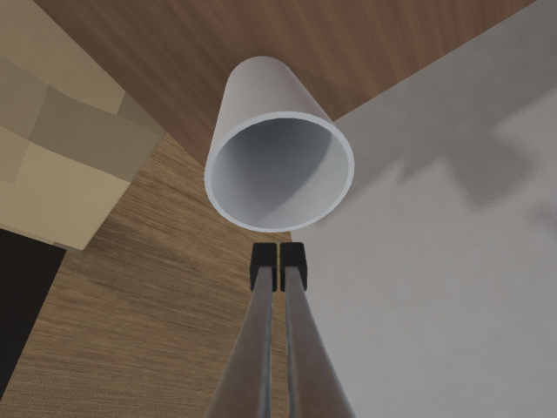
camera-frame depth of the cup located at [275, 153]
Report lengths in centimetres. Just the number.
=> 22.8
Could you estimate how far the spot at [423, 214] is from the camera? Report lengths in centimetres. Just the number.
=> 45.8
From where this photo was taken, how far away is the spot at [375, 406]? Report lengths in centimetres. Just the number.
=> 39.6
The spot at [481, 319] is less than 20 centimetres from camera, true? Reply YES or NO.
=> NO
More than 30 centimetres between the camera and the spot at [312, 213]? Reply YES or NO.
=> NO
